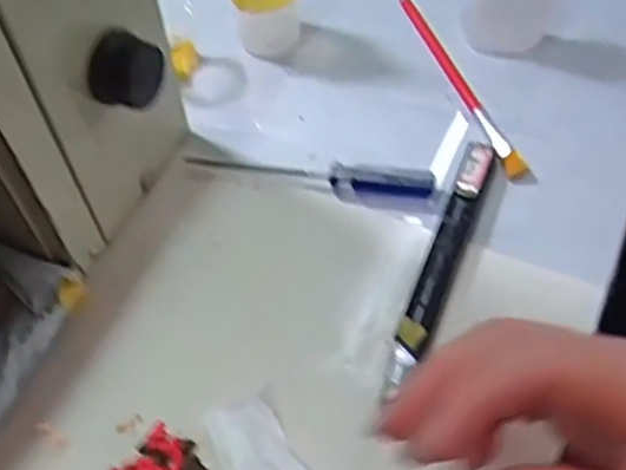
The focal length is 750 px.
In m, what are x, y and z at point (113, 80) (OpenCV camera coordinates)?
(-0.082, -0.064, 0.310)

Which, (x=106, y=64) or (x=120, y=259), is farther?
(x=120, y=259)

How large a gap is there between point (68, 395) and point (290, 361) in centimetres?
9.5

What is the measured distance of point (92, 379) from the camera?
324 mm

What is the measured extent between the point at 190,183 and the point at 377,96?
0.379 feet

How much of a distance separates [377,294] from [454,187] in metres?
0.07

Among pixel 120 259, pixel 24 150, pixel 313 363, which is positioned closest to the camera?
pixel 24 150

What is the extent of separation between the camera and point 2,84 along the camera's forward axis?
267 millimetres

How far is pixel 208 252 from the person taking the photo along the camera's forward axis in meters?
0.36

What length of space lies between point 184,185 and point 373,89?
0.12 meters

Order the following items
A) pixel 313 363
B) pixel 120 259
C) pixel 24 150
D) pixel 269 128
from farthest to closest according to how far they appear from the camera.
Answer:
1. pixel 269 128
2. pixel 120 259
3. pixel 313 363
4. pixel 24 150

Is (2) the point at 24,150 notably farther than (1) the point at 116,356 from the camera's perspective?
No

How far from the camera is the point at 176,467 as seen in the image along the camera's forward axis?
29.7cm

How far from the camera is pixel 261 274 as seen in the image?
0.35m

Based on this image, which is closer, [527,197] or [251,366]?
[251,366]

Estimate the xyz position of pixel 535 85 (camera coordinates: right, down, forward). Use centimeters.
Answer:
(11.6, -7.8, 39.6)

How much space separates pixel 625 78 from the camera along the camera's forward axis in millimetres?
390

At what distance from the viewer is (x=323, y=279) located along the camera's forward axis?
345 mm

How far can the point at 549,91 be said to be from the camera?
39.4cm

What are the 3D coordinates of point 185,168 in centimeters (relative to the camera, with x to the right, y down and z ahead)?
(-6.5, -3.4, 38.6)

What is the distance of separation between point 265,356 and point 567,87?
21.2 cm

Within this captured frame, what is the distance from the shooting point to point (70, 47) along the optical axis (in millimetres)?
292

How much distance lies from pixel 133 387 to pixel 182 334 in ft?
0.10
